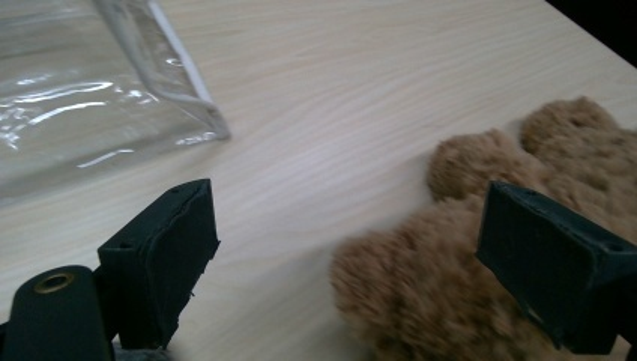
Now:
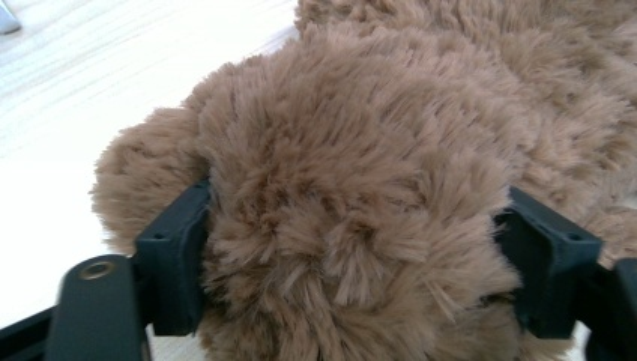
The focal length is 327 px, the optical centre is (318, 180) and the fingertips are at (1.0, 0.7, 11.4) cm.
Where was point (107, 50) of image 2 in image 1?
[285, 159]
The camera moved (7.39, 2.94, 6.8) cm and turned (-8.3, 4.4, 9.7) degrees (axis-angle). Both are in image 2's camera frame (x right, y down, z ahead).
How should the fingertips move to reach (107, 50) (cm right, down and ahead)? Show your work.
Same point in image 1: (285, 159)
Lens distortion: small
Without the rotation = (285, 159) rotated by (8.3, -4.4, -9.7) degrees = (251, 119)
Shift in x = 251 - 107 = 144 px
Pixels from centre = 251 - 318 = -67 px
Depth = (focal length * move right - pixels from centre * move ahead) / shift = (327 * 7.39 - (-67) * 6.8) / 144 = (2416.53 - (-455.6)) / 144 = 2872.13 / 144 = 19.9 cm
Right of the camera: about -13.0 cm
Down from the camera: about -8.1 cm
Offset = (right, down, depth) - fingertips = (-13.0, -8.1, 19.9) - (1.0, 0.7, 11.4) = (-14.0, -8.8, 8.5) cm
Between the fingers? no
